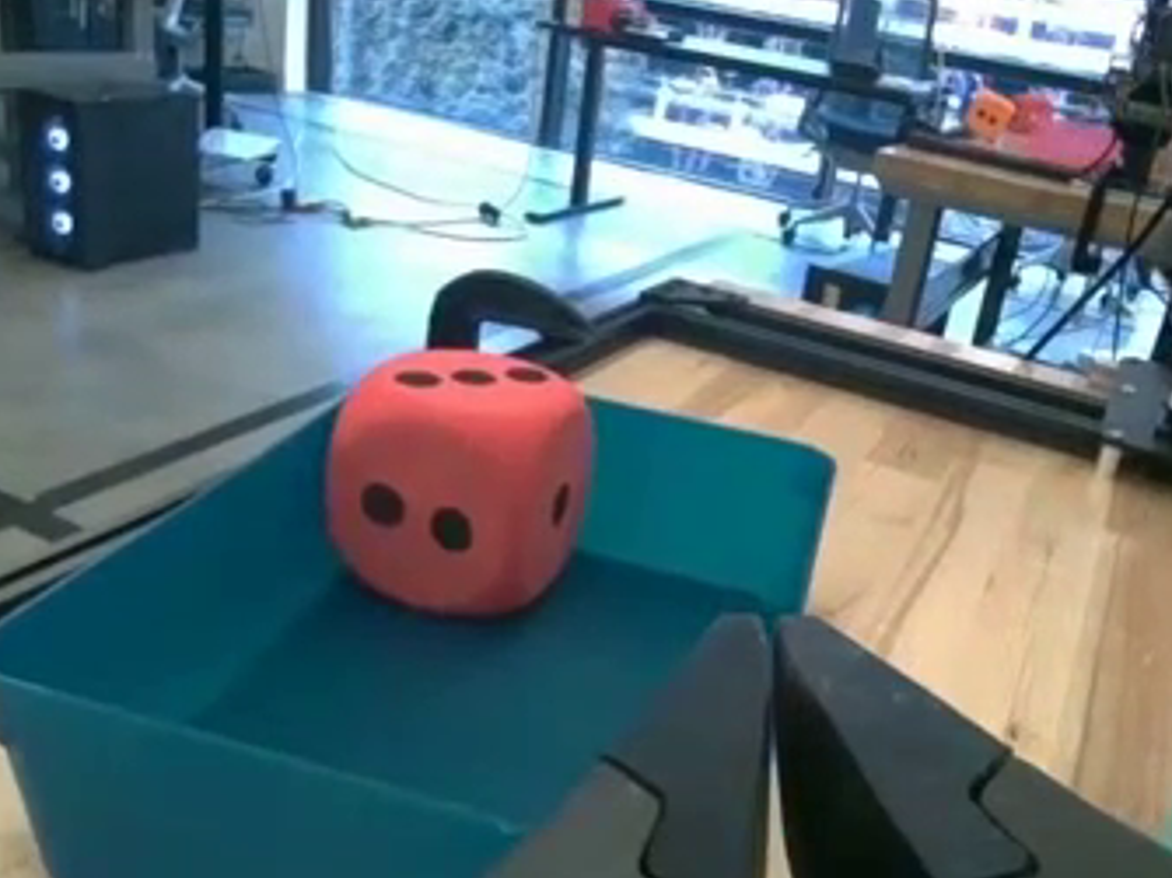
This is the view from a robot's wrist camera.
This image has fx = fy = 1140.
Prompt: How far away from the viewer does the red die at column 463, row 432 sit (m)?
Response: 0.392

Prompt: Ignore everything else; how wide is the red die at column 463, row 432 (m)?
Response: 0.097

